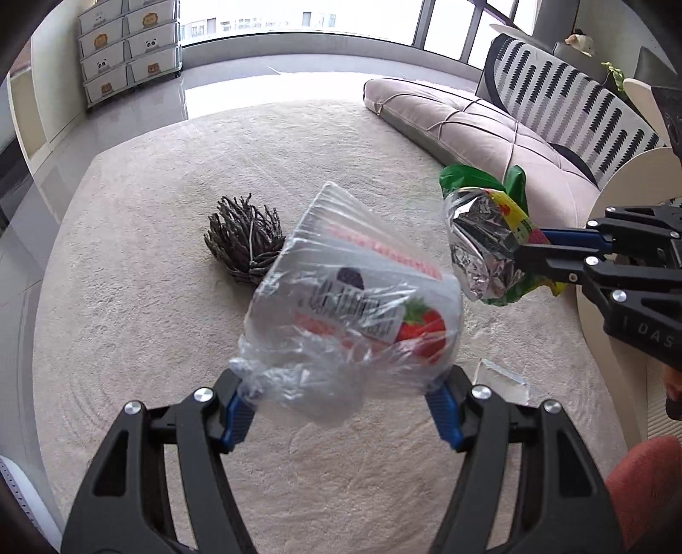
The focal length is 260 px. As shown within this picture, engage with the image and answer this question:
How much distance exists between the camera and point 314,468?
173mm

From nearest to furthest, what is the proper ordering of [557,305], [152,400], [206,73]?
[152,400] → [557,305] → [206,73]

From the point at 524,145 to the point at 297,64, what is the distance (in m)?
1.401

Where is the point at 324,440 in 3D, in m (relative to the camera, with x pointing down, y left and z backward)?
(0.137, 0.016, -0.188)

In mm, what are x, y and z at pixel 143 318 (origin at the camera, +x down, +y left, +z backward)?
(45, 215, -220)

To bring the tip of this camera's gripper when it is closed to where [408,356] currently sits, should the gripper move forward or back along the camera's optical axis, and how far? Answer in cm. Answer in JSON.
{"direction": "back", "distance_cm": 5.2}

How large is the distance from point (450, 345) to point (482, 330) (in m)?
0.229

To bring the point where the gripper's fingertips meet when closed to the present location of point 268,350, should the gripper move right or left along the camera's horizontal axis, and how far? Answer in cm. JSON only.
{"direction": "left", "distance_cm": 2.1}

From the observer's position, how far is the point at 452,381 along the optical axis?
0.266 ft

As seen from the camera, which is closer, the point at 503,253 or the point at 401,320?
the point at 401,320

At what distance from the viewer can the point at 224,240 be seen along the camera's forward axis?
247mm

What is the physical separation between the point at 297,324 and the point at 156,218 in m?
0.357

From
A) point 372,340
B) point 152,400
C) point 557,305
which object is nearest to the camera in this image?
point 372,340

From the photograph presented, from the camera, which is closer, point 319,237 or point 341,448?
point 319,237

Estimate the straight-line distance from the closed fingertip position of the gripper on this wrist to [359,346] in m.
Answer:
0.056

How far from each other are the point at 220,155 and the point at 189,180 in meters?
0.084

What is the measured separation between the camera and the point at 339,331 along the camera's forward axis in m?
0.075

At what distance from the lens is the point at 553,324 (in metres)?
0.285

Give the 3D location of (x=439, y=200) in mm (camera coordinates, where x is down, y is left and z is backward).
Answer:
(-124, -158, -398)

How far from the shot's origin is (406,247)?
95 millimetres

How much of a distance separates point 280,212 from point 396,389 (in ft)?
0.973

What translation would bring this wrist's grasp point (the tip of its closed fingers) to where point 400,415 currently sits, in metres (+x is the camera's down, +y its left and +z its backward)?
(0.090, -0.052, -0.077)

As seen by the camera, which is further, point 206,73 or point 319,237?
point 206,73

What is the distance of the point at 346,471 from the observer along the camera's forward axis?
173 millimetres

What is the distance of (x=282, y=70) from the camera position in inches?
46.89

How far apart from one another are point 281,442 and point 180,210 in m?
0.324

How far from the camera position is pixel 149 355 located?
20.0 centimetres
